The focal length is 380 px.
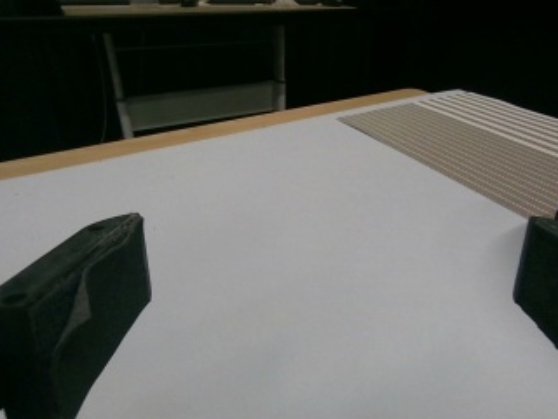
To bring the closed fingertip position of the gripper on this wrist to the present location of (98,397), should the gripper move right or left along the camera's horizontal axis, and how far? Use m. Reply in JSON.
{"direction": "left", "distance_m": 0.103}

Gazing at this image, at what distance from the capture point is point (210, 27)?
1.188m

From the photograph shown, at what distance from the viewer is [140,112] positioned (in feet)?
5.337

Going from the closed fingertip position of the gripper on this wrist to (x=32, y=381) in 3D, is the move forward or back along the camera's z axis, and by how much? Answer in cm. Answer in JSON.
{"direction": "back", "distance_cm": 5.5}

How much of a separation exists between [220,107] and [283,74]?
33.6 cm

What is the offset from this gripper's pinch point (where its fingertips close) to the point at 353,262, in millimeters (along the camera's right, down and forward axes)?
(40, 31, 161)

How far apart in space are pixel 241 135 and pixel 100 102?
134.0 cm

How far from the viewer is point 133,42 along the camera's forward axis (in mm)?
1528

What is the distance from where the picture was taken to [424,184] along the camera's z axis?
0.372 metres

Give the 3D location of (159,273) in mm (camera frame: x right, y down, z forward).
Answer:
(-82, 44, 265)

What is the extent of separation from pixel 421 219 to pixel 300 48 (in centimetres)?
164.2

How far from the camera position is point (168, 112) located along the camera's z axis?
65.95 inches

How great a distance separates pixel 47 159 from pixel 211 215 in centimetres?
24.5

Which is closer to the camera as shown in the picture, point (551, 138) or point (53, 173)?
point (53, 173)

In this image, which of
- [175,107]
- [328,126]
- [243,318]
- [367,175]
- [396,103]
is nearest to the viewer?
[243,318]

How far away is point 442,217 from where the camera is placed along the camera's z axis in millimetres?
323

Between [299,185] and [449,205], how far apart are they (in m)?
0.140

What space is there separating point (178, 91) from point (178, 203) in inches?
57.85

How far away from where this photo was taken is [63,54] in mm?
1409

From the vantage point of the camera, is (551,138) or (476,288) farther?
(551,138)

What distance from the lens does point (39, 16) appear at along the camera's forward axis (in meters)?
1.059

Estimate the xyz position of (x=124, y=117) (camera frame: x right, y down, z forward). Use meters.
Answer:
(-0.640, -0.381, 1.596)

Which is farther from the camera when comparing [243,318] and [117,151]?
[117,151]

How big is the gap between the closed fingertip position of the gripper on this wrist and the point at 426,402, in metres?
0.127

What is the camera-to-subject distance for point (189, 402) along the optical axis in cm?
18.5

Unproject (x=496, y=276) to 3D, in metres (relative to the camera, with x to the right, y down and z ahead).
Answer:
(0.154, 0.047, 0.260)

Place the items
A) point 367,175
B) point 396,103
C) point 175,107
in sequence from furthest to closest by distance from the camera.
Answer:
point 175,107
point 396,103
point 367,175
